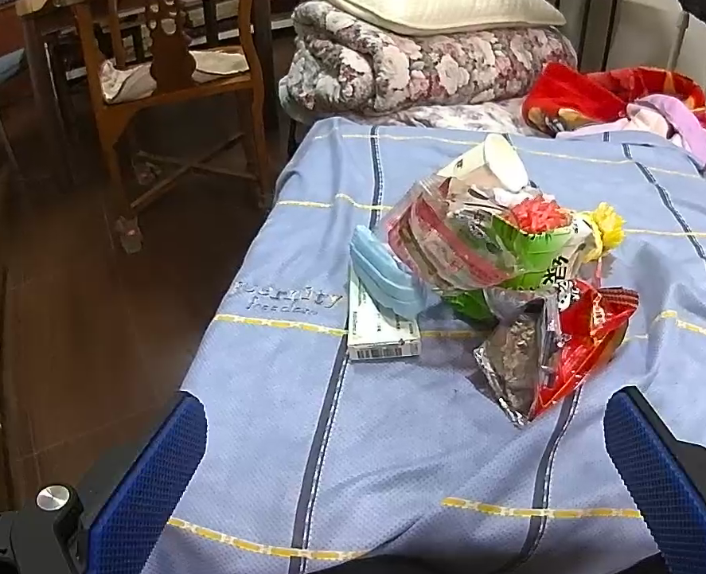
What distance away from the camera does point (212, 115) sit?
1.946 meters

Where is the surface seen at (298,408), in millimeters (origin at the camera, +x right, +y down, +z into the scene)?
(-33, 72, 285)

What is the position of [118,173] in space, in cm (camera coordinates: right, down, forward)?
(-59.9, -27.4, 112.3)

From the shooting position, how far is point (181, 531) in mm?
221

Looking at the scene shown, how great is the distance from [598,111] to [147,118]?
5.924ft

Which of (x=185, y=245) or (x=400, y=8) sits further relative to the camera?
(x=185, y=245)

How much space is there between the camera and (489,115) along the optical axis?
107.8 cm

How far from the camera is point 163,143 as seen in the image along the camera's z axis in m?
1.725

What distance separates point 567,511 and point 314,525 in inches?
5.07

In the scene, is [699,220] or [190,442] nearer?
[190,442]

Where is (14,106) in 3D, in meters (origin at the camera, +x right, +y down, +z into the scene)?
(-1.784, -0.880, 1.971)

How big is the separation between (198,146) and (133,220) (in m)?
0.600

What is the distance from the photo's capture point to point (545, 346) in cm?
24.3

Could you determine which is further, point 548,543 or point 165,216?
point 165,216

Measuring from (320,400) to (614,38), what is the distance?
180.8 centimetres

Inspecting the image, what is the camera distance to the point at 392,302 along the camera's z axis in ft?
0.994

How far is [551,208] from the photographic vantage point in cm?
29.6

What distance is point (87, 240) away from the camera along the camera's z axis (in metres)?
1.303

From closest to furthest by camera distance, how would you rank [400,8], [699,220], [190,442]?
[190,442], [699,220], [400,8]

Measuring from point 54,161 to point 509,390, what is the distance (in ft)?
5.965

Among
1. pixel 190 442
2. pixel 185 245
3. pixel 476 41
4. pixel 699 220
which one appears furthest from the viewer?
pixel 185 245

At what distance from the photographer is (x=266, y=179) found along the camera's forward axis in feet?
4.387

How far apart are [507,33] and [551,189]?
0.959 metres
